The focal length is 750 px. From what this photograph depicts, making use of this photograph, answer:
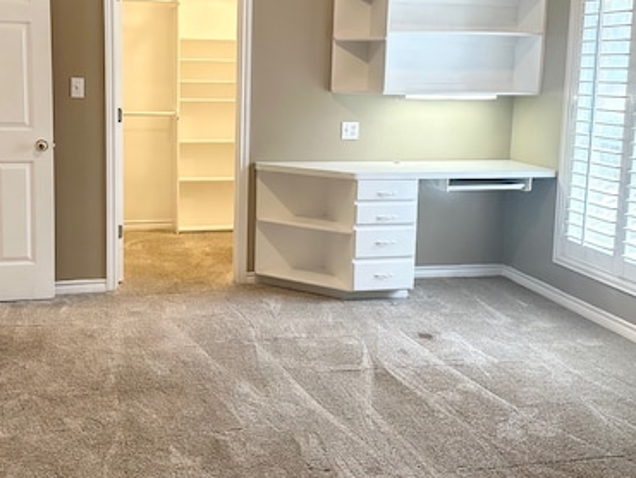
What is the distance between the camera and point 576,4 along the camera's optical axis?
448 centimetres

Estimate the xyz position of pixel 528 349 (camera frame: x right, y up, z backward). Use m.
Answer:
(1.07, -0.56, -4.02)

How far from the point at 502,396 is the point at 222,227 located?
355 centimetres

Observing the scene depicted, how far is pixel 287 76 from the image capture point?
472 centimetres

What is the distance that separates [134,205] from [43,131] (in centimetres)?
224

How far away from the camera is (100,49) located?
4307 mm

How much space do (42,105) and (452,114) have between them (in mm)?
2661

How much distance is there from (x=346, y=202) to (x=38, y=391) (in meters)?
2.19

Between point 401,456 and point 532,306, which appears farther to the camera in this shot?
point 532,306

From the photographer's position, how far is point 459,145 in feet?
17.0

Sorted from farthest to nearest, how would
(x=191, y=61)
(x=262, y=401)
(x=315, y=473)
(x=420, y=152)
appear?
(x=191, y=61)
(x=420, y=152)
(x=262, y=401)
(x=315, y=473)

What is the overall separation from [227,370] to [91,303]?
1.28m

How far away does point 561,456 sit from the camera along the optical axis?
2934 millimetres

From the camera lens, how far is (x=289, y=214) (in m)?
4.87

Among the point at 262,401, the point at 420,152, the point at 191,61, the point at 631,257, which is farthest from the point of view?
the point at 191,61

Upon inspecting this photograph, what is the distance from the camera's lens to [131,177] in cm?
632

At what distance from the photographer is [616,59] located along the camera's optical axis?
4.15 meters

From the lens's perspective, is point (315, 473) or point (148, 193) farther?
point (148, 193)

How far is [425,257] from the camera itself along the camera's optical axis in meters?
5.28

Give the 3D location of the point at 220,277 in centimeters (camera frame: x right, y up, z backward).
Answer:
(-66, -26, -504)

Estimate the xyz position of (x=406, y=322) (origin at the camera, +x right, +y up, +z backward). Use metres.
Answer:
(0.49, -0.46, -4.36)

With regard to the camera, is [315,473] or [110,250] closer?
[315,473]

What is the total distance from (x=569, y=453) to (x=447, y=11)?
2.92 m
